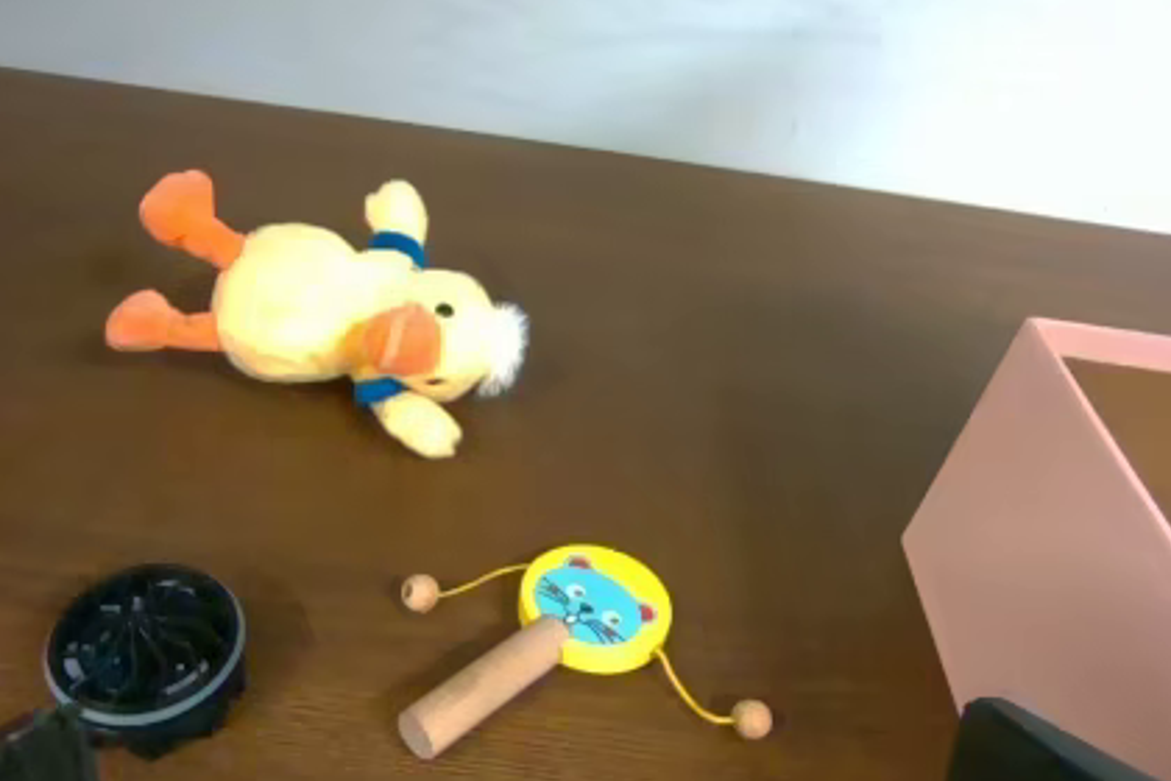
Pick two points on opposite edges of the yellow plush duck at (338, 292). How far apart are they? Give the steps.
Actual span ≈ 15.3 cm
Endpoints: (145, 226), (522, 356)
Apparent span = √((522 - 145)² + (356 - 226)²) = 399 px
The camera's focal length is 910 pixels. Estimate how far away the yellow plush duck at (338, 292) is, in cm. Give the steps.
Depth = focal length · actual span / apparent span = 910 · 15.3 / 399 = 34.9 cm
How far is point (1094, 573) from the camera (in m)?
0.23
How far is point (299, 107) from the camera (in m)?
0.59
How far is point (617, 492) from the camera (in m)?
0.35
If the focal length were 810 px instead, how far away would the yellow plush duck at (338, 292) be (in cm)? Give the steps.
Depth = focal length · actual span / apparent span = 810 · 15.3 / 399 = 31.1 cm
